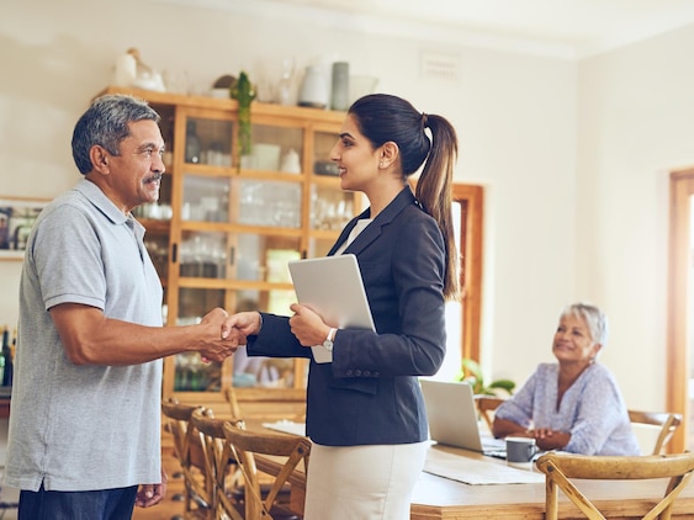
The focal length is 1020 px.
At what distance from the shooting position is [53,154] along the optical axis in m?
5.30

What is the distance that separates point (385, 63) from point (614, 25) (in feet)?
4.36

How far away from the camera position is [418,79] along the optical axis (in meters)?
6.10

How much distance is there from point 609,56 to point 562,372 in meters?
2.86

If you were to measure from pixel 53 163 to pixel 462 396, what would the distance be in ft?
9.53

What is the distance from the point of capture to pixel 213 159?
5321 millimetres

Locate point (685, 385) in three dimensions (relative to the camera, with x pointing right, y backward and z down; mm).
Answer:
(1859, -5627, 686)

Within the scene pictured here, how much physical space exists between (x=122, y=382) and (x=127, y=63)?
135 inches

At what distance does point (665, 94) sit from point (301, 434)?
10.6 ft

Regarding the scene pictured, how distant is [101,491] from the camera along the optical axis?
1.94m

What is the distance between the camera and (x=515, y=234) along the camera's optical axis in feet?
20.7

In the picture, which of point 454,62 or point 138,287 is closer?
point 138,287

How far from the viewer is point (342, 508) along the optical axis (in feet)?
6.41

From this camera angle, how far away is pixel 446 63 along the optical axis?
6164mm

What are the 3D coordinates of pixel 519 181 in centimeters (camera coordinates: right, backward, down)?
(106, -632, -48)

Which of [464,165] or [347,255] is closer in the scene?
[347,255]

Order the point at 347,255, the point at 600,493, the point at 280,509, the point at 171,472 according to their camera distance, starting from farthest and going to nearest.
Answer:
the point at 171,472 > the point at 280,509 > the point at 600,493 > the point at 347,255

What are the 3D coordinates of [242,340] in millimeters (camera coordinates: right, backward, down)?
(-228, -2223, 175)

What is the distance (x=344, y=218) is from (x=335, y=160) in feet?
11.3

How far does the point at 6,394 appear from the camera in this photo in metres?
4.75

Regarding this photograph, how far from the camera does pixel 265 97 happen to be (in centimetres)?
560

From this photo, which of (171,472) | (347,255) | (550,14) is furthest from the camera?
(550,14)

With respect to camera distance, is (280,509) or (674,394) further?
(674,394)
